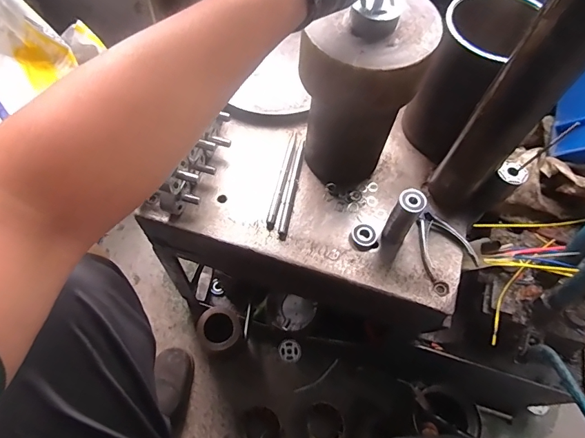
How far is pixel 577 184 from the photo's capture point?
2.144ft

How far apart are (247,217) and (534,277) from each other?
17.71 inches

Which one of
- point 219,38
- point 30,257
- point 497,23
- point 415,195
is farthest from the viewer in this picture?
point 497,23

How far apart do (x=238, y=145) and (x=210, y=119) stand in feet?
1.02

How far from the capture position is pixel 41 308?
246mm

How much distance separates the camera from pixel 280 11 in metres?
0.30

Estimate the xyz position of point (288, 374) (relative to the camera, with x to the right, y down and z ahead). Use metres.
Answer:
(-0.010, 0.346, 0.874)

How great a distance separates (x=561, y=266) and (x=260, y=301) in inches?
22.64

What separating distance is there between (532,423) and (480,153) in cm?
67.3

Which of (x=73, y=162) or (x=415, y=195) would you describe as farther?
(x=415, y=195)

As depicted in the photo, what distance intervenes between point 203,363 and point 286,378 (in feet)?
0.62

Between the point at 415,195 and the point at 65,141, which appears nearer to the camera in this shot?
the point at 65,141

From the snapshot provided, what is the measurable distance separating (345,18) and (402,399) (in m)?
0.73

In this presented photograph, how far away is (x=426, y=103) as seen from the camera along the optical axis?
584mm

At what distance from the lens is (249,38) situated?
29.6 centimetres

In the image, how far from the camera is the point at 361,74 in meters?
0.41

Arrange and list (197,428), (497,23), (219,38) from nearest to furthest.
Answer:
(219,38), (497,23), (197,428)

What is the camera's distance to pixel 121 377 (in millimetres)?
463

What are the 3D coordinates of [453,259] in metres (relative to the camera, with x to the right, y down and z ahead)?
(0.217, 0.055, 0.553)

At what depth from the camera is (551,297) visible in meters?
0.58

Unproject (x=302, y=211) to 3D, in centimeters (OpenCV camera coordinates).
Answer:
(1.3, -1.1, 57.3)

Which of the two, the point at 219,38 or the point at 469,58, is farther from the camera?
the point at 469,58

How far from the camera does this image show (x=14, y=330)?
0.723 feet
